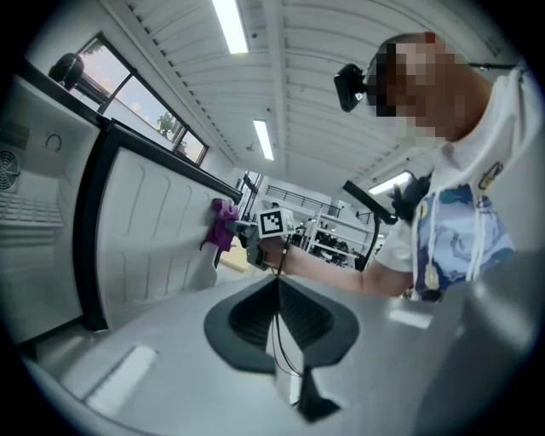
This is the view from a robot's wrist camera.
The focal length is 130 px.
The photo places the surface at <193, 219> at a depth of 1 foot.
The photo places the surface at <236, 159> at a depth of 13 feet.
The photo places the surface at <248, 163> at a depth of 13 feet.
